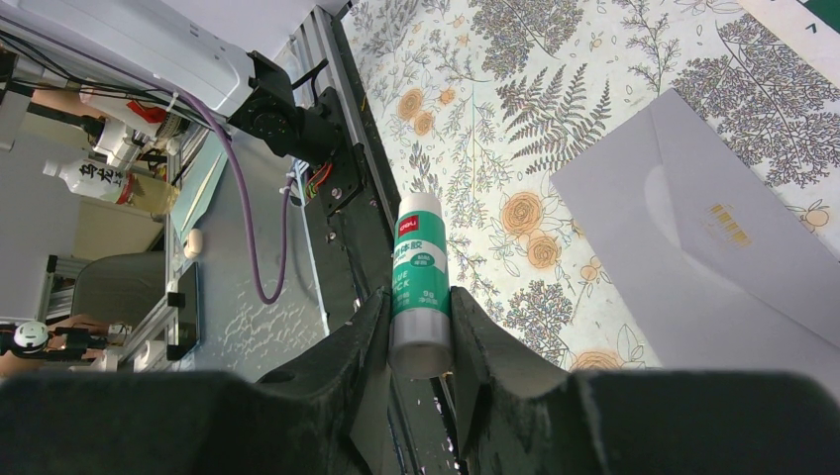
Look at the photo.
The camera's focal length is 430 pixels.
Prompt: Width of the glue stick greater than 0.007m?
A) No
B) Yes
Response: B

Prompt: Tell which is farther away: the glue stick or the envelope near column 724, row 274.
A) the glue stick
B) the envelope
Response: B

